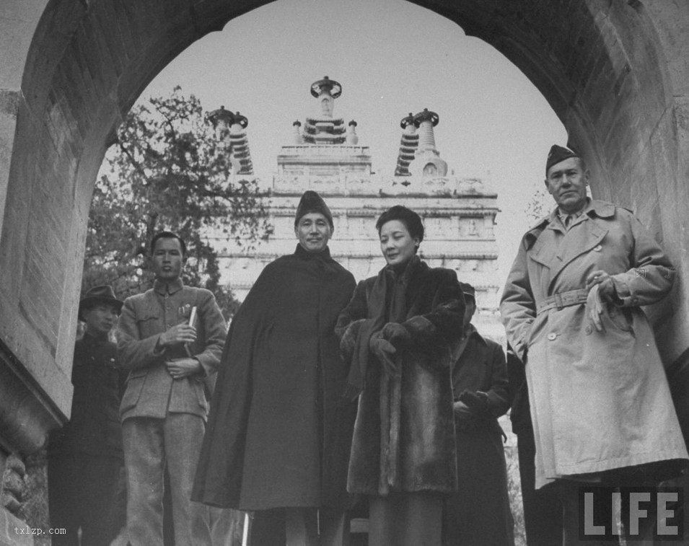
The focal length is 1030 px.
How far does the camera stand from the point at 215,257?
1207 centimetres

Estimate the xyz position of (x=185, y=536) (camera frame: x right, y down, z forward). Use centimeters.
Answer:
(-90, 149, 581)

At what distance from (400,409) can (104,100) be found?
3106 mm

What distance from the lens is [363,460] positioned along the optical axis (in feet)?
17.0

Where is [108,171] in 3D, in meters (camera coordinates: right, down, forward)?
(-2.60, -1.12, 11.37)

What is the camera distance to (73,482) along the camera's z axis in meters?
6.35

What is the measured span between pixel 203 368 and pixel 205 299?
0.51m

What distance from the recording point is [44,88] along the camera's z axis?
593cm

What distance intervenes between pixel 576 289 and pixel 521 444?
1.10 metres

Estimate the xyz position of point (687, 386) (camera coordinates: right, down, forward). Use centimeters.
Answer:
(179, 60, 539)

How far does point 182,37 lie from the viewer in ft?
24.0

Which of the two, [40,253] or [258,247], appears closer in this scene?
[40,253]

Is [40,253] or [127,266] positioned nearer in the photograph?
[40,253]

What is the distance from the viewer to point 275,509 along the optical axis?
18.5 ft

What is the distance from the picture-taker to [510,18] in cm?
707

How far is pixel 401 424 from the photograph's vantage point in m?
5.23

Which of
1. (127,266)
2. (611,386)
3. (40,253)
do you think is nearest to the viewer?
(611,386)

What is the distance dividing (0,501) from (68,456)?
111cm

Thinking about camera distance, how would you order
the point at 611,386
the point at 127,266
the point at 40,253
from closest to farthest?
the point at 611,386
the point at 40,253
the point at 127,266

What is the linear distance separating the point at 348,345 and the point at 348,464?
62 cm

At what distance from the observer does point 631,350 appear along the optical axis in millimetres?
5113

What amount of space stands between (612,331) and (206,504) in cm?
230

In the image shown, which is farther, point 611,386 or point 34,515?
point 34,515
